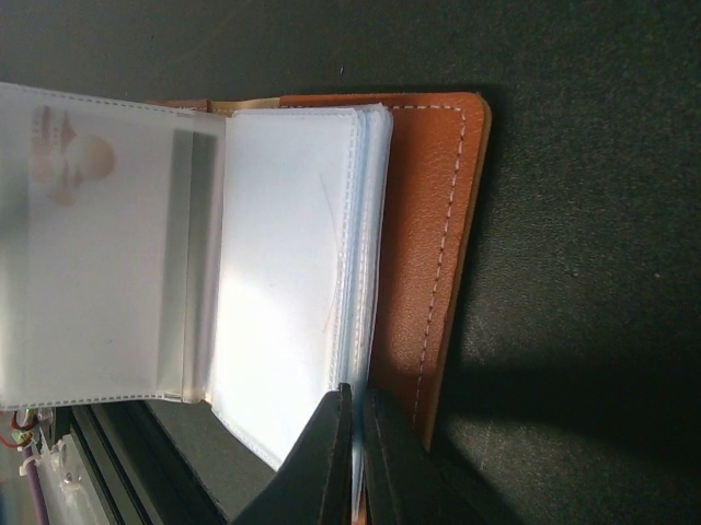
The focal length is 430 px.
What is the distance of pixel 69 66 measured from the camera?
0.276m

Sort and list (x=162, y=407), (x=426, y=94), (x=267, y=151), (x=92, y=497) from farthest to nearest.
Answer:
(x=92, y=497)
(x=162, y=407)
(x=267, y=151)
(x=426, y=94)

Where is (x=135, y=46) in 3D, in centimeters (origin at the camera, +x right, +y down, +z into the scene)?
(-9.8, -10.2, 19.8)

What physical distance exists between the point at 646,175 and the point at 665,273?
0.048ft

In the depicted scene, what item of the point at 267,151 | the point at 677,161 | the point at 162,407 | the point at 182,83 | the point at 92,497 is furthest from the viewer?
the point at 92,497

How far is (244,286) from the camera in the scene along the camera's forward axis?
120 millimetres

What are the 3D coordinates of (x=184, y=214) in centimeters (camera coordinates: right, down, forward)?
(-4.7, -1.4, 12.5)

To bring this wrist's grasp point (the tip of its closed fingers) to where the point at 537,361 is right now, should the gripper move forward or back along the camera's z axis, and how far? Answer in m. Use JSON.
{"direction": "back", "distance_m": 0.021}

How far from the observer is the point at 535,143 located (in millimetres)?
74

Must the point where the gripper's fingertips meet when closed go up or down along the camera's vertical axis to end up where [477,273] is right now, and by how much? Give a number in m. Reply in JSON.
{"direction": "up", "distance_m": 0.031}

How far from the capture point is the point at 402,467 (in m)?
0.062

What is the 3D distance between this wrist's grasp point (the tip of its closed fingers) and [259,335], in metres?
0.036

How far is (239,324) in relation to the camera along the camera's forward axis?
0.124 metres

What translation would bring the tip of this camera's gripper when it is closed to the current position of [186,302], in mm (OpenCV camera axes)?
(-52, -21, 36)

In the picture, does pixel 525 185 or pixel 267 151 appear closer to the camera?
pixel 525 185

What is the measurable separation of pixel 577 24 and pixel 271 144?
69 mm

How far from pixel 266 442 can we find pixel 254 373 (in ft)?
0.063

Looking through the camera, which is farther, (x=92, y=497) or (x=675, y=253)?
(x=92, y=497)

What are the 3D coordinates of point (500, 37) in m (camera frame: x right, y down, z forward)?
(0.028, -0.041, 0.077)

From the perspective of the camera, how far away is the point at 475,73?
0.266 feet

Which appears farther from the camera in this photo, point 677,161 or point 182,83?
point 182,83

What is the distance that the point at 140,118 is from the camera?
0.114 m

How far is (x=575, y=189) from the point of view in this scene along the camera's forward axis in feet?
0.229

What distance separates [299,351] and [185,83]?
0.120 meters

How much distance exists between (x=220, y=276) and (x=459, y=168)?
0.264ft

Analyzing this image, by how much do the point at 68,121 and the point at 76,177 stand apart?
0.54 inches

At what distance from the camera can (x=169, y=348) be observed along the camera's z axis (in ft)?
0.432
